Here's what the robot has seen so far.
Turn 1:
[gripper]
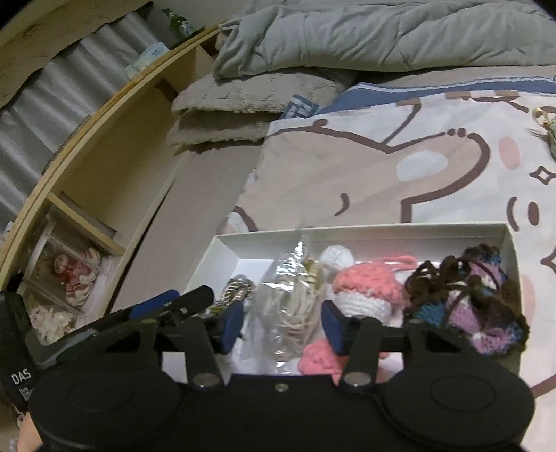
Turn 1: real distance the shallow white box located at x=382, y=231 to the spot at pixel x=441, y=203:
8.7 centimeters
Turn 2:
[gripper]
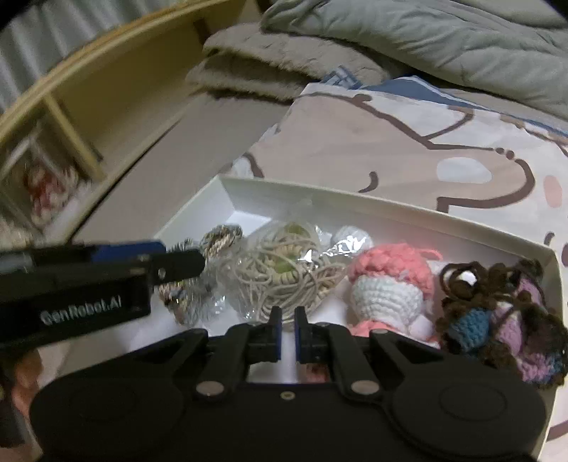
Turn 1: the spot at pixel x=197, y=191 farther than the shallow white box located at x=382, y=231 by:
35.5 centimeters
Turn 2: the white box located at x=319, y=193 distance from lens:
20.8 centimeters
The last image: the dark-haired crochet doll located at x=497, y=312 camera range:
10.2 centimeters
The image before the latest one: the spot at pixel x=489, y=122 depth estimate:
21.5 centimeters
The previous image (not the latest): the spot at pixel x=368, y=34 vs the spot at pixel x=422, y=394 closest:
The spot at pixel x=422, y=394
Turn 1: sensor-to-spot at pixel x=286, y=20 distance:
39.6 centimeters
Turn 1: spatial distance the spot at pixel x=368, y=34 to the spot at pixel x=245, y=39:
24.3 centimeters
